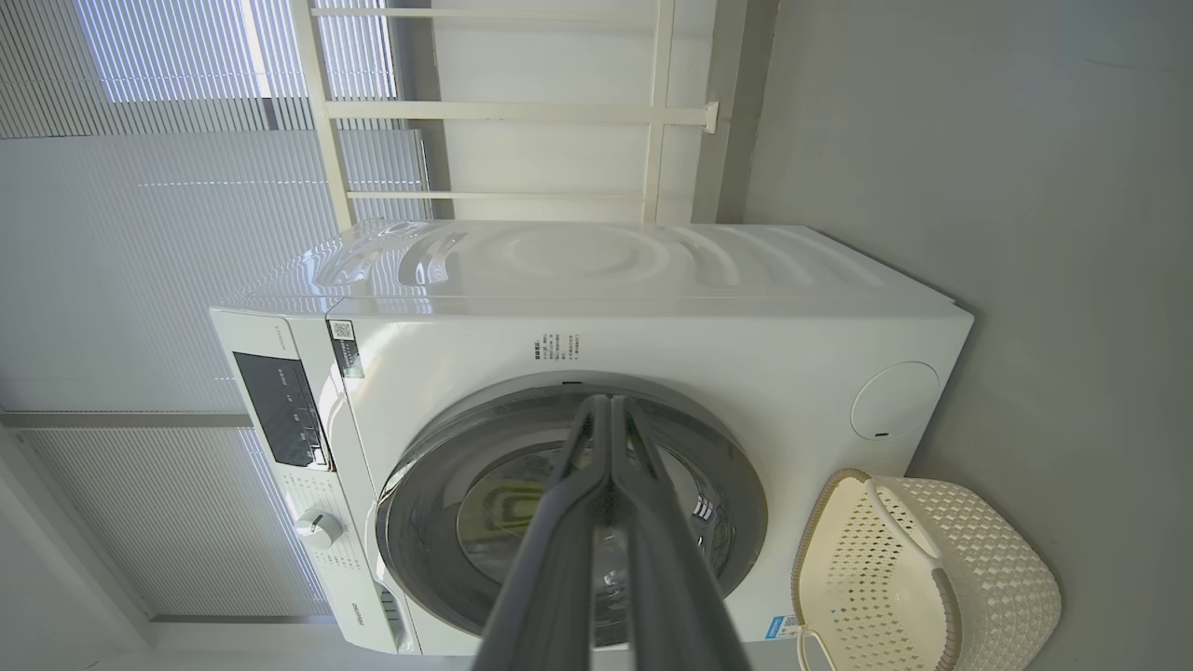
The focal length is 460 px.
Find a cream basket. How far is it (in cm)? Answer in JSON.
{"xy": [988, 568], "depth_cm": 38.9}
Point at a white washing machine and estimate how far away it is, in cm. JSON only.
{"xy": [652, 280], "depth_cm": 53.4}
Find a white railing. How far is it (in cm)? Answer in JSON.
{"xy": [503, 112], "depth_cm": 99.7}
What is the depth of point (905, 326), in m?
0.458
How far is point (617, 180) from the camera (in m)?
1.161
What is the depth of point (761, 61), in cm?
92.4
